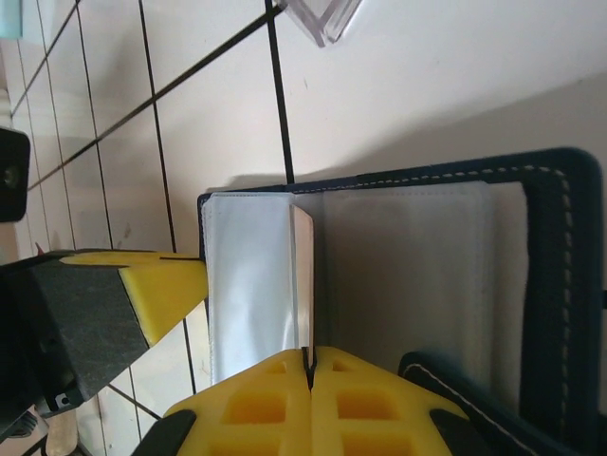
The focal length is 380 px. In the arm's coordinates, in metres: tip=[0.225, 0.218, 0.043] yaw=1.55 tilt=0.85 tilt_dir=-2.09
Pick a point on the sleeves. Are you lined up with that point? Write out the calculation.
Sleeves: pixel (251, 285)
Spot straight below the gripper: (381, 336)
Offset right in the picture ≈ -0.051 m
Offset up in the picture ≈ 0.009 m
Picture right, in the arm's axes = (cos(yaw), sin(yaw)) = (cos(1.55), sin(1.55)) = (0.021, 1.000)
Picture up, in the arm's axes = (-sin(yaw), cos(yaw)) = (-1.000, 0.021)
Move = offset right × picture right + offset up × picture up = -0.051 × (0.021, 1.000) + 0.009 × (-1.000, 0.021) = (-0.010, -0.051) m
Target = tip + move = (0.225, 0.218) + (-0.010, -0.051) = (0.215, 0.167) m
Distance to move = √((-0.010)² + (-0.051)²) = 0.052 m
Lined up (within 0.02 m)? 0.052 ≥ 0.02, so no
